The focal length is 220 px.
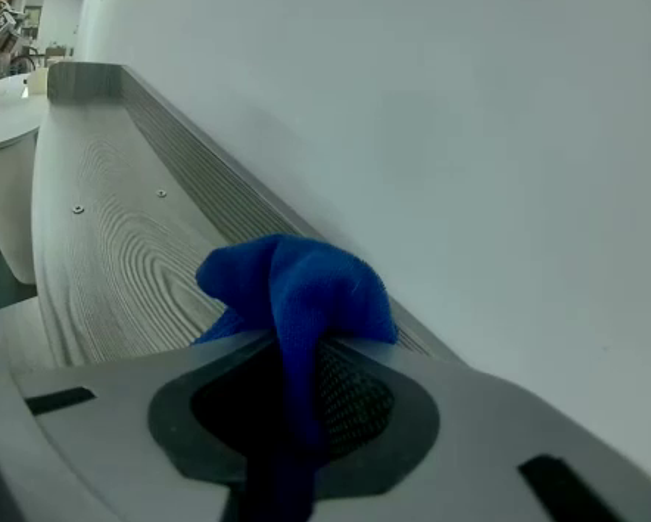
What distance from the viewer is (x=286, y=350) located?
0.321 ft

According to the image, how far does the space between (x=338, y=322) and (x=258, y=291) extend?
0.145 ft

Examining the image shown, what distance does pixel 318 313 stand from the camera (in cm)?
10.2

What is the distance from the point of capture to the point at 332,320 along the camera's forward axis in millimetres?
106

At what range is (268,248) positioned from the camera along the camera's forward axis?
0.11m

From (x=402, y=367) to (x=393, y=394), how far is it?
0.045 feet

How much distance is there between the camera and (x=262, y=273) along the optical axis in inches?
4.47

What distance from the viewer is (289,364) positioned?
0.10m

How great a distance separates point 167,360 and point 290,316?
53mm

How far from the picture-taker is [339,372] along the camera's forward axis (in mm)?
89

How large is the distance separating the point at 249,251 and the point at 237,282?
0.059 feet

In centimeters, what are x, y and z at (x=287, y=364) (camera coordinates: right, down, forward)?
(-1.7, 4.8, 9.9)

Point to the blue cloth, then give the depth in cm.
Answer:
(304,285), 10.1 cm

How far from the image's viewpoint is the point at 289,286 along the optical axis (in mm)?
101

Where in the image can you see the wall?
[498, 120]

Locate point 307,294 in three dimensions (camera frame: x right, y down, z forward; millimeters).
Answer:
(-8, 15, 101)
